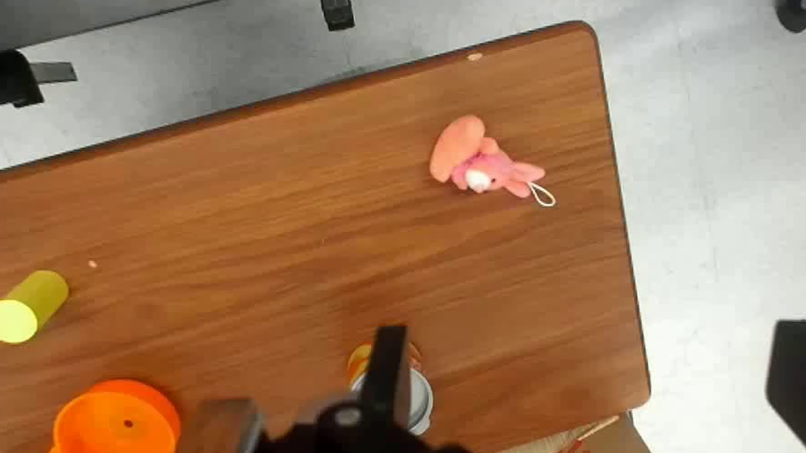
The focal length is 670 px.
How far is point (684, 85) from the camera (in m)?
1.25
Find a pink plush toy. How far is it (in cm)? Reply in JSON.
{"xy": [470, 160], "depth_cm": 49.4}
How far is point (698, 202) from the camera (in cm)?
133.1
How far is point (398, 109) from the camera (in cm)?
48.4
